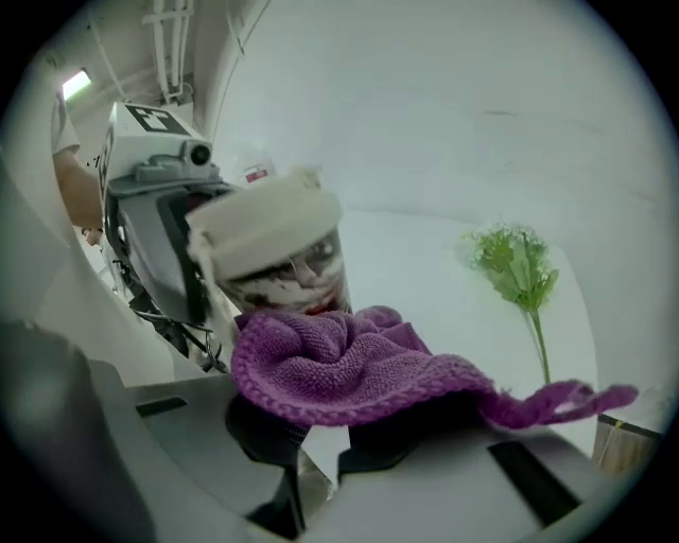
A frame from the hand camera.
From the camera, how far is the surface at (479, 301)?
Roughly 0.197 m.
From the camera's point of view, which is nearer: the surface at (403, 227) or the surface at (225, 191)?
The surface at (225, 191).
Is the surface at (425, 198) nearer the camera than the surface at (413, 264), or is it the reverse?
The surface at (413, 264).
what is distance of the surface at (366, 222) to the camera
Roughly 0.556 m.
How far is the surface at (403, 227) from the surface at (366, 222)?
Roughly 0.149 m.
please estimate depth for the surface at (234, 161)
Roughly 0.890 m.
